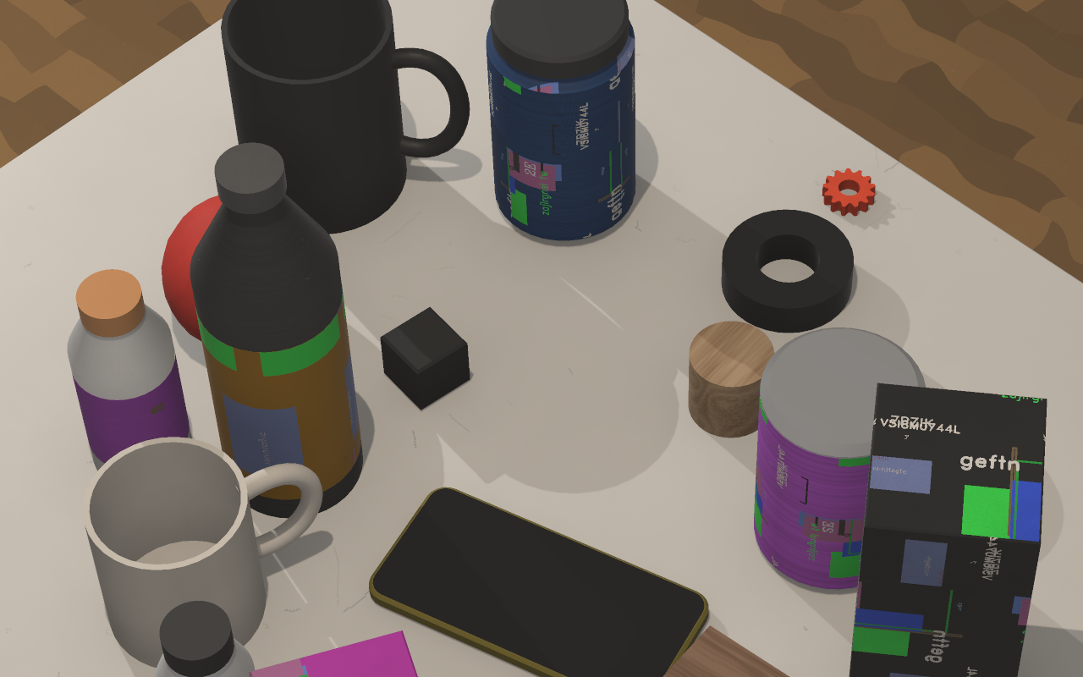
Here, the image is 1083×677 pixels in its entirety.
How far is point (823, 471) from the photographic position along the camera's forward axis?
1289 millimetres

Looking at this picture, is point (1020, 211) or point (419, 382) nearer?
point (419, 382)

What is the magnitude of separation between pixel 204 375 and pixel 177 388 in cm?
7.4

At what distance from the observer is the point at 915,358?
4.753 ft

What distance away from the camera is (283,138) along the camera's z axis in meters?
1.459

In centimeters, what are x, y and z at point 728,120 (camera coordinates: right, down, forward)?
(10.0, -11.6, 155.6)

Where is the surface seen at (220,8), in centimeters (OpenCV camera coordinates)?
(-29.4, -30.2, 267.7)

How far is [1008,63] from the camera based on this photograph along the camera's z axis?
8.543 ft

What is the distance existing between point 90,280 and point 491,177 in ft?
0.888

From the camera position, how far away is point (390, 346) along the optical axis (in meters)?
1.425

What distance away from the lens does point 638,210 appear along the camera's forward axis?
1517 millimetres

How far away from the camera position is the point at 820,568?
134.5cm

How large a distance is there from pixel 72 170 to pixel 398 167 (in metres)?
0.177

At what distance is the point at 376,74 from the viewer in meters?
1.446

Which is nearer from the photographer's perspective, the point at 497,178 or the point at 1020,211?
the point at 497,178

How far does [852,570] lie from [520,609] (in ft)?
0.505

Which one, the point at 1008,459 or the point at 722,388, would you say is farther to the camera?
the point at 722,388
